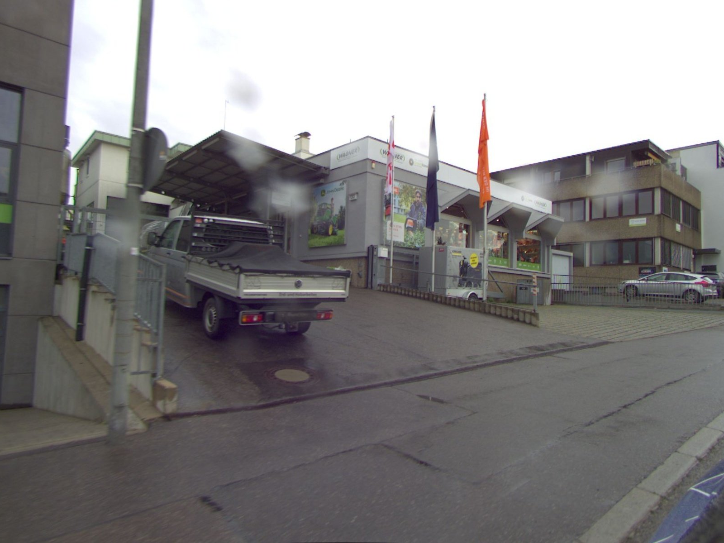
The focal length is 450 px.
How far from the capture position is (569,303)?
2224 cm

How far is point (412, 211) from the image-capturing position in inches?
734

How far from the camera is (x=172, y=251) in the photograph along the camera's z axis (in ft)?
28.4

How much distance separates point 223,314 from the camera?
6.92 m

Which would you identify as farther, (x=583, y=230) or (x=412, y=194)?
(x=583, y=230)

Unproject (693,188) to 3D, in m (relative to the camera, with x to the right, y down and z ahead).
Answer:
(24.72, -5.97, 34.56)

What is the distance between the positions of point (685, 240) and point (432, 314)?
99.3 ft

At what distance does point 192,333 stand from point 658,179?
32.8 metres

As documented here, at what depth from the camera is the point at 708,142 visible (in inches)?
1461

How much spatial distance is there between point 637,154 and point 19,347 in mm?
37168

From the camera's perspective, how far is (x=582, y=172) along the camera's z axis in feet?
114

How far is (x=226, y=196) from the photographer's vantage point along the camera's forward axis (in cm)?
2296

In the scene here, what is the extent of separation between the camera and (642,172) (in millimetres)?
31056

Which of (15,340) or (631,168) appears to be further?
(631,168)

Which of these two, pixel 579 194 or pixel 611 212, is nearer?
pixel 579 194

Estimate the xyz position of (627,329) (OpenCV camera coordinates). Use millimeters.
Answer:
(6934, 1448, 12084)

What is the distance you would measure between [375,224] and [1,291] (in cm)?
1176

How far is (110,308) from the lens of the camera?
6.38 metres

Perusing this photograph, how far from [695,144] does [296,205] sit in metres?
35.6

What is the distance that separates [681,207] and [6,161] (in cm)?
3867

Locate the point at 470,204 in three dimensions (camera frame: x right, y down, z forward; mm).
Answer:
(5167, -3092, 21717)

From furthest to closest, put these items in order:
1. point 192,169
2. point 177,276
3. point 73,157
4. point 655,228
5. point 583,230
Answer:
1. point 73,157
2. point 583,230
3. point 655,228
4. point 192,169
5. point 177,276

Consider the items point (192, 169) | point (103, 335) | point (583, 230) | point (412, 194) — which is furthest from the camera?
point (583, 230)
